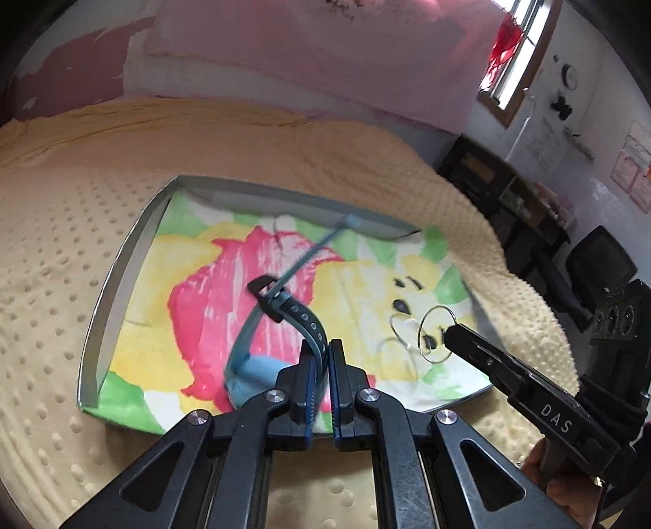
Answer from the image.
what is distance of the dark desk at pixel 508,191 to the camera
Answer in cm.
77.4
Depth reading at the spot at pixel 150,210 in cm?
17.8
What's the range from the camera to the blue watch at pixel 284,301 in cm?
10.7
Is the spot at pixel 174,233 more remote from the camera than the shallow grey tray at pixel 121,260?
Yes.
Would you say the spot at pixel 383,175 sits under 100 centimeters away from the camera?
Yes.
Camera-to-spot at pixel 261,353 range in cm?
14.8
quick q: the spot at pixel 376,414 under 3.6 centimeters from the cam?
No.
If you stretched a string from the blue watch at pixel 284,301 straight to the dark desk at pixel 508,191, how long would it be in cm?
110.6
